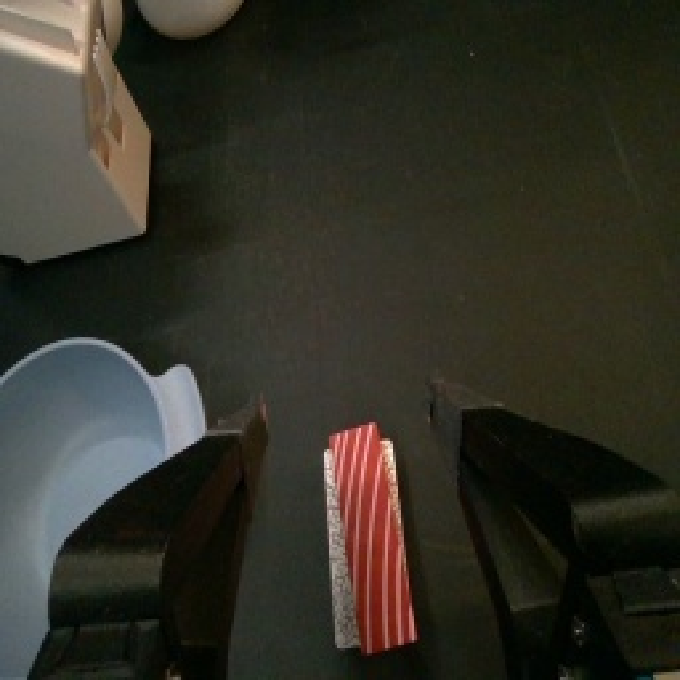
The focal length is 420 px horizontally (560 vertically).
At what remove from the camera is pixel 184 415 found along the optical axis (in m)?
0.222

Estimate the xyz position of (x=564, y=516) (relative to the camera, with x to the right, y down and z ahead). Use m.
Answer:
(0.036, 0.021, 0.067)

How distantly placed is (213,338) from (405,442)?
0.435 feet

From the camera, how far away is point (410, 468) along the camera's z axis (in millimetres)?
235

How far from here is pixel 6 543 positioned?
0.230m

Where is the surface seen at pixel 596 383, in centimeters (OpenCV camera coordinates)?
(14.6, 1.7, 23.6)

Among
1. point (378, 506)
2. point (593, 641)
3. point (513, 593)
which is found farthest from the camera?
point (378, 506)

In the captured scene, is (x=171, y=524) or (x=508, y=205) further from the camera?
(x=508, y=205)

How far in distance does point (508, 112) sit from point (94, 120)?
0.272 metres

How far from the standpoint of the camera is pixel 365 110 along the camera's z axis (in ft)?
1.031

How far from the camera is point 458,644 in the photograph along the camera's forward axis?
0.207m

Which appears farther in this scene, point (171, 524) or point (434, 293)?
point (434, 293)

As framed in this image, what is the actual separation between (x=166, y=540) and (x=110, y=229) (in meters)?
0.277

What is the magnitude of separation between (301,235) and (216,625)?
0.226 m

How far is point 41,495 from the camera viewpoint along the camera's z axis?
0.245m

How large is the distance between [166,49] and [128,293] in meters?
0.182

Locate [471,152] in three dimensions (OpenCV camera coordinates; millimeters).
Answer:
(91, -101, 292)

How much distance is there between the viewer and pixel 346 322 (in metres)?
0.266

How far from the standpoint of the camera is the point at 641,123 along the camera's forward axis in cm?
28.3

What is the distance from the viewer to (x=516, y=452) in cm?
8.0

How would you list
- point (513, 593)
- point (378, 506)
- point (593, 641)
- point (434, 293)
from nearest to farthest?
point (593, 641) → point (513, 593) → point (378, 506) → point (434, 293)

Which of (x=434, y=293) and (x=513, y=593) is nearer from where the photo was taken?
(x=513, y=593)

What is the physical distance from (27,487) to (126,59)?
10.98 inches
